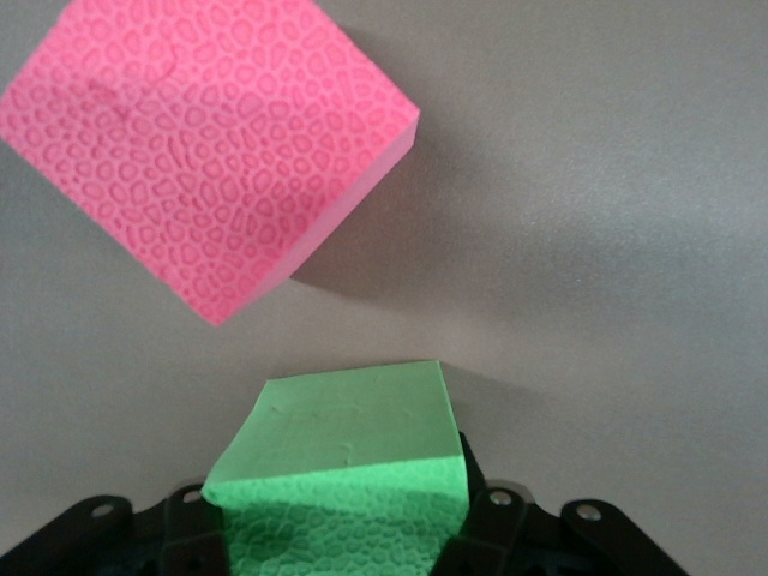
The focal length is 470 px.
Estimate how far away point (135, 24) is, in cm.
8.4
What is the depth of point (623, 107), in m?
0.142
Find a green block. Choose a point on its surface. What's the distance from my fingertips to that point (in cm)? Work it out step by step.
Where the fingertips would meet: pixel (358, 469), depth ≈ 16.4 cm
Green block: pixel (340, 479), depth ≈ 10.4 cm
Ahead = object depth - fingertip depth = 10.4 - 16.4 = -6.0 cm
Right of the fingertips ≈ 0.0 cm
Down from the fingertips ≈ -2.1 cm
Total distance = sqrt(ahead^2 + right^2 + down^2) = sqrt((-6.0)^2 + 0.0^2 + (-2.1)^2) = 6.4 cm
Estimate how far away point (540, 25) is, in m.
0.138
